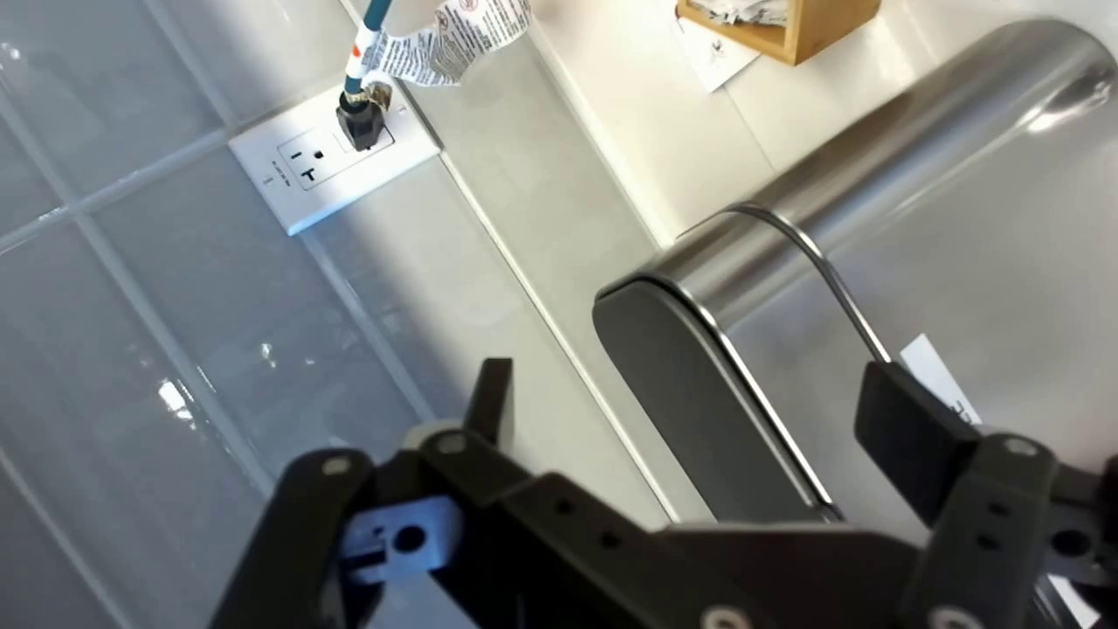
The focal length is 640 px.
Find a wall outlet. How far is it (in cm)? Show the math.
Pixel: (312, 176)
Edges: (307, 100), (361, 196)
Apparent size = √((361 − 307)² + (196 − 100)²) = 110 px
True size ≈ 7.1 cm
Distance from the camera = focal length × true size ÷ apparent size = 640 × 7.1 ÷ 110 = 41.3 cm
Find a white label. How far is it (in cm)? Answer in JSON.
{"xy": [424, 58], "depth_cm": 34.0}
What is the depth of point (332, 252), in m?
0.42
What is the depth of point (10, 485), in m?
0.37
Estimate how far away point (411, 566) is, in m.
0.12
